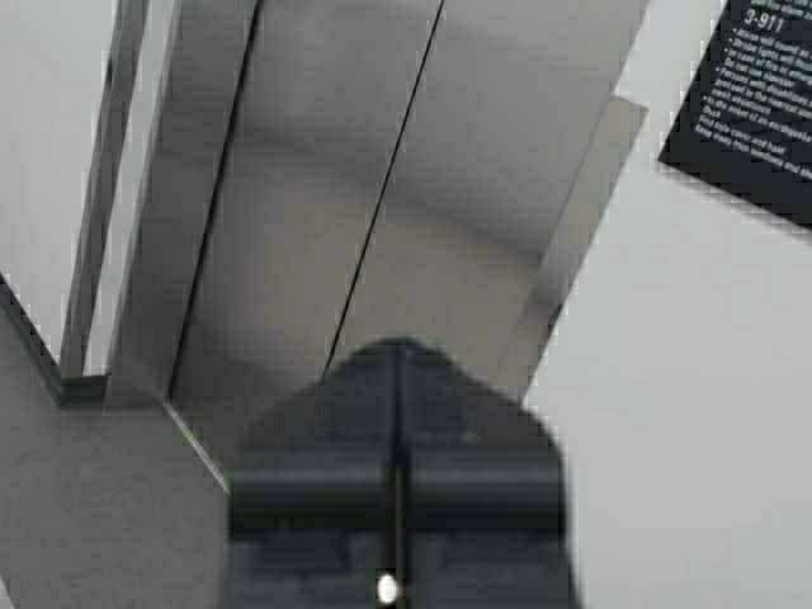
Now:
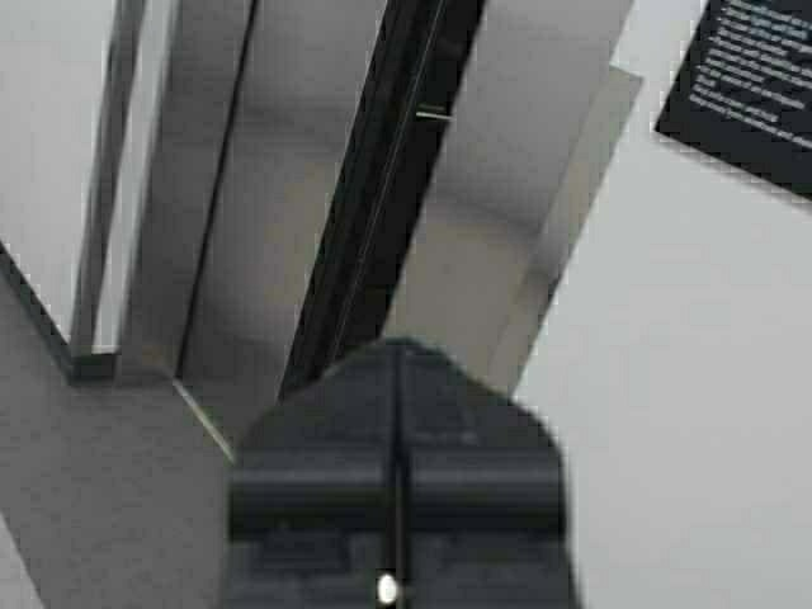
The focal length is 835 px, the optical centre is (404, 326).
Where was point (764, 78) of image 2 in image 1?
[770, 109]
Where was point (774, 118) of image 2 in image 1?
[781, 150]
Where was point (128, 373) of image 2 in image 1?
[118, 394]
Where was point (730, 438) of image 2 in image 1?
[732, 476]
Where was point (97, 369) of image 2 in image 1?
[86, 391]
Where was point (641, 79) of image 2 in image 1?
[642, 109]
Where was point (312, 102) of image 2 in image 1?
[311, 124]
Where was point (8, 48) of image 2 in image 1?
[7, 65]
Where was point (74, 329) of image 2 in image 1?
[64, 349]
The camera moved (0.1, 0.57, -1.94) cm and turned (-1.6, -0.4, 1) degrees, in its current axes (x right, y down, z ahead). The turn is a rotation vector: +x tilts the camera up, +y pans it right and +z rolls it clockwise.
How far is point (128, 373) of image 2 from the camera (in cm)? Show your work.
In image 1: (118, 394)
Lens distortion: small
Corrected for the turn = (118, 394) rotated by (1.6, 0.4, -1) degrees = (126, 375)
Disparity in x = 126 - 128 = -2 px, too small to triangulate
Estimated depth ≈ 208.1 cm
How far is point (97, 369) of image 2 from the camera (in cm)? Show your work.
In image 1: (86, 391)
Lens distortion: small
Corrected for the turn = (86, 391) rotated by (1.6, 0.4, -1) degrees = (94, 373)
Disparity in y = 373 - 369 = 4 px, too small to triangulate
Estimated depth ≈ 204.0 cm
